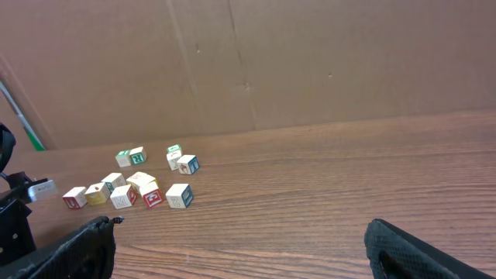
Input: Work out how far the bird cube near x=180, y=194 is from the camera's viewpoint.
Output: 41.6 cm
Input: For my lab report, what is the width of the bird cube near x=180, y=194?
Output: 4.4 cm
